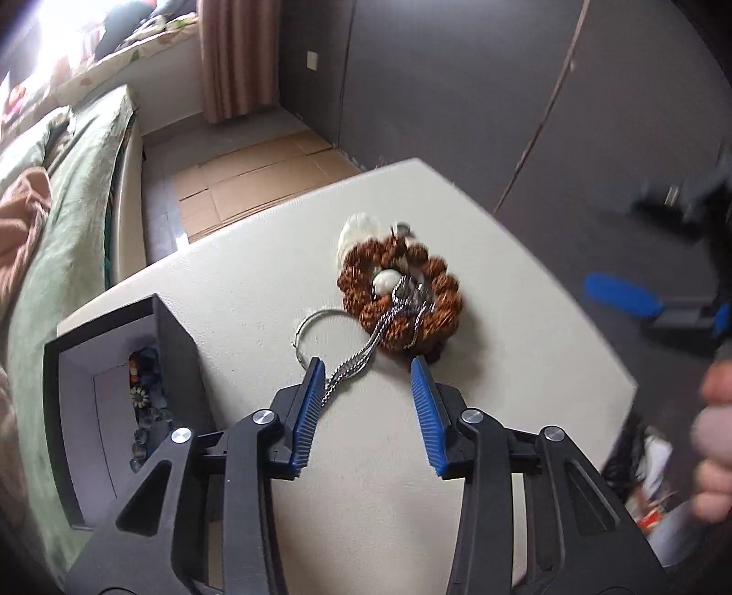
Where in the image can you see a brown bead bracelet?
(403, 293)

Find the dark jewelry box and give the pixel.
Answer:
(115, 394)

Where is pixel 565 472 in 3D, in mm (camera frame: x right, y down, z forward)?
(52, 47, 48)

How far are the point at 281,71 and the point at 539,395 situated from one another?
1.77m

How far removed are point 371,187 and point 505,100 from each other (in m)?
0.47

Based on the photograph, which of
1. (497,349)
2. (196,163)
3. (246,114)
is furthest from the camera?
(246,114)

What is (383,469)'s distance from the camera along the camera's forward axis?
143mm

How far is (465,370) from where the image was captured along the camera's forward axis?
0.18 metres

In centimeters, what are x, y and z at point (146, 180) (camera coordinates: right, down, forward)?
(-100.8, -52.0, 92.0)

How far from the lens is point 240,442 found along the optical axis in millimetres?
63

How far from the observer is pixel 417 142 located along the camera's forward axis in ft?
2.41

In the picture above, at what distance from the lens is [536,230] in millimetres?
557

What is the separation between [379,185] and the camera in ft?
0.91

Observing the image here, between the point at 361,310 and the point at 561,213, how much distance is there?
1.803 feet

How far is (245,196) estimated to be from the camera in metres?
0.91

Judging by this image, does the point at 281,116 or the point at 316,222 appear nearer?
the point at 316,222

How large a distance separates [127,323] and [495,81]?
0.72 m

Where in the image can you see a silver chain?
(362, 362)

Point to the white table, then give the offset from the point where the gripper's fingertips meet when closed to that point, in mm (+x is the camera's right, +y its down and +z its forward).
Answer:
(256, 270), offset (-84, -52, 75)

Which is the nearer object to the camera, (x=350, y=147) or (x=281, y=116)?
(x=350, y=147)

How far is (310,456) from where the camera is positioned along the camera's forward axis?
14.2 cm

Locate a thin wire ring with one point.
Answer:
(316, 334)
